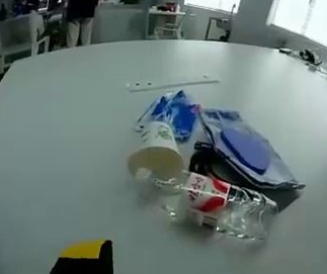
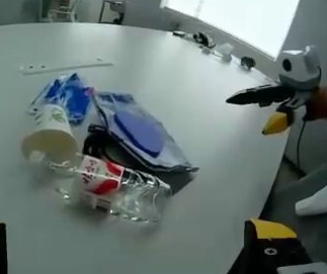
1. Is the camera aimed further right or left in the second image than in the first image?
right
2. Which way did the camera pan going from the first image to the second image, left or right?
right
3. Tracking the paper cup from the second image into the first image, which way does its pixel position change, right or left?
right
